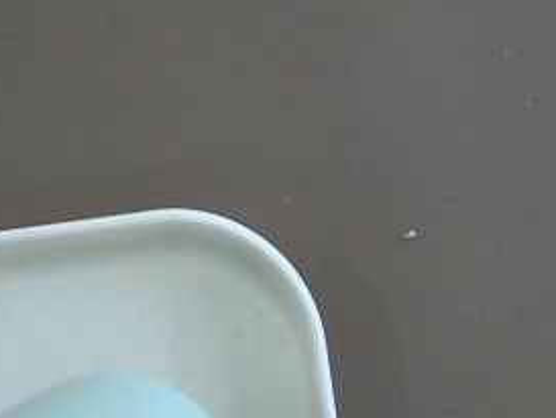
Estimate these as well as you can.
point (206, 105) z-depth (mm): 229
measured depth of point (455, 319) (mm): 231
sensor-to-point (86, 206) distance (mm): 234
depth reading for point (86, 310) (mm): 236
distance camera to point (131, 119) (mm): 230
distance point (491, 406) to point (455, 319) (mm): 22
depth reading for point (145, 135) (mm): 231
